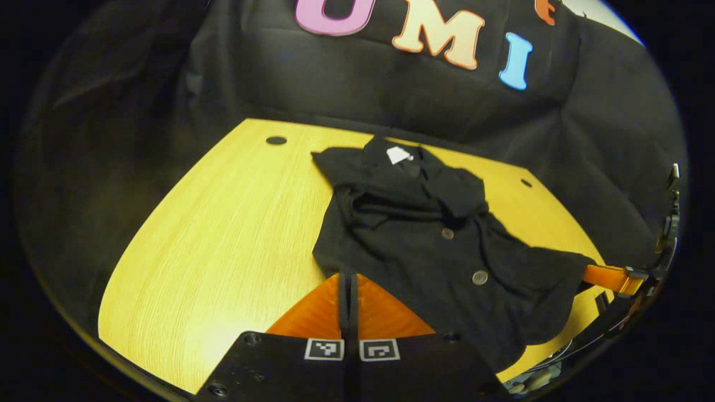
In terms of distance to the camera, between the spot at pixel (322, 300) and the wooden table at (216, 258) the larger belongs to the wooden table at (216, 258).
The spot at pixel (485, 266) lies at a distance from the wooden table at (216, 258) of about 36.2 centimeters.
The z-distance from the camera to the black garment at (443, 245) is 30.3 centimeters.
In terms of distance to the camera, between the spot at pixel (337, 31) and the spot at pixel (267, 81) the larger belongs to the spot at pixel (267, 81).
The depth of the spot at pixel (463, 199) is 33.8 centimeters.
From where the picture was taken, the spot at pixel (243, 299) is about 19.9 centimeters away.
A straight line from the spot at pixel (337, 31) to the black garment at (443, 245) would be 74.8 centimeters long.
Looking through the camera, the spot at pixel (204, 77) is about 53.0 centimeters away.
